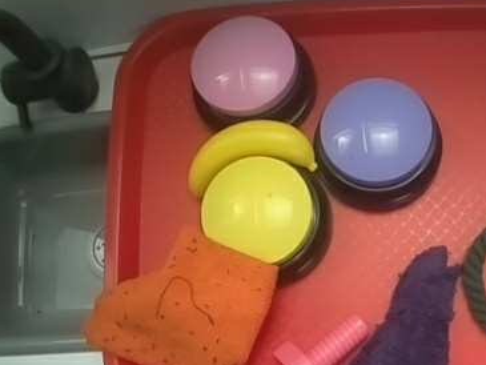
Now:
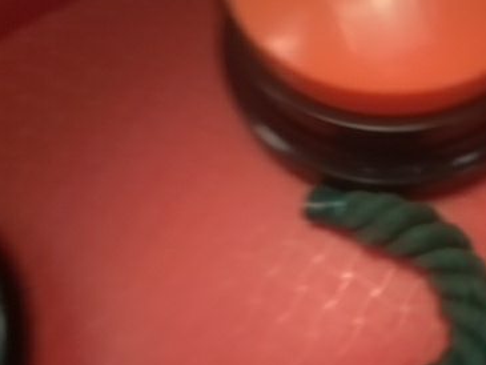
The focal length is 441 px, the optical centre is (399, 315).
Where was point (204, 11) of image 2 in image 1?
out of view
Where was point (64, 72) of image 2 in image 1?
[458, 62]
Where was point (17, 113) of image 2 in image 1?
[437, 72]
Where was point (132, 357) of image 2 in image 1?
[477, 172]
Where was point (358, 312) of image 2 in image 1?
out of view
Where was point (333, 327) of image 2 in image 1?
out of view
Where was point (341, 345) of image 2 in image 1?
out of view
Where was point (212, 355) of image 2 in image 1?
out of view
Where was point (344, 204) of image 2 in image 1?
out of view
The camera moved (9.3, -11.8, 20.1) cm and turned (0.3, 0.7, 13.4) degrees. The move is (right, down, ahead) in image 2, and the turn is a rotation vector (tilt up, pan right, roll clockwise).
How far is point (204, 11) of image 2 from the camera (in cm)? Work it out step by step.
Same point in image 1: out of view, so can't triangulate
Depth ~ 11.9 cm
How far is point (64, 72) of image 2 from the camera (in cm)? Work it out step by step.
Same point in image 1: (458, 62)
Lens distortion: too large to triangulate
Depth ~ 11.7 cm
